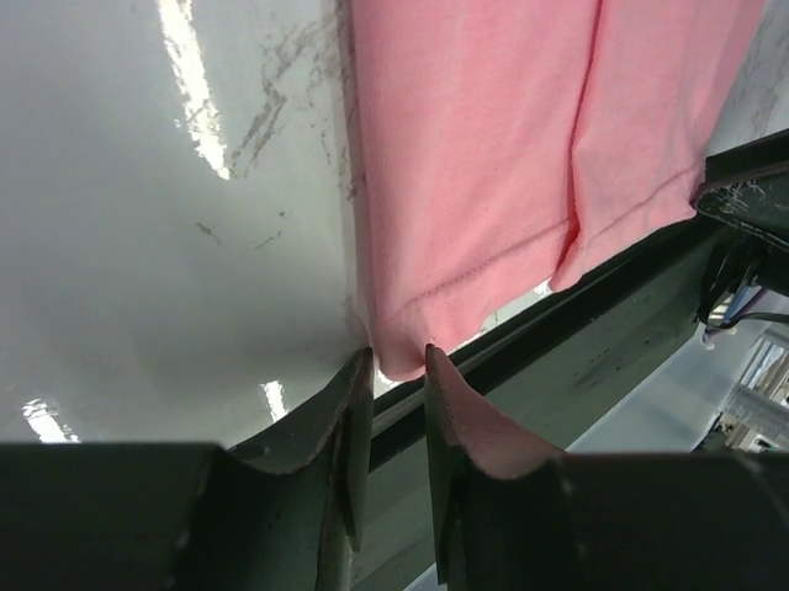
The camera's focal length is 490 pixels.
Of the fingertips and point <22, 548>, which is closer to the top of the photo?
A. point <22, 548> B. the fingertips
B
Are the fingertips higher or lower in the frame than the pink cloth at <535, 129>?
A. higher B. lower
B
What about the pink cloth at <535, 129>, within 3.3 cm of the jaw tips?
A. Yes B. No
B
